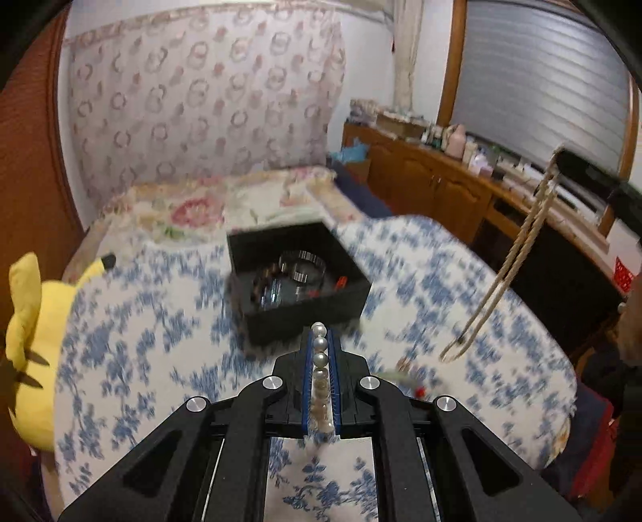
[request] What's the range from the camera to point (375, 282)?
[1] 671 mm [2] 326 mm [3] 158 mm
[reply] 2
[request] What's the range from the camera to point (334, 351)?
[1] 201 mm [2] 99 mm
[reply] 2
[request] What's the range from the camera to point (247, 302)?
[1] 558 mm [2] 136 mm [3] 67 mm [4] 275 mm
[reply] 4
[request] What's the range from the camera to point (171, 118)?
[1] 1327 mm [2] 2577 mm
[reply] 1
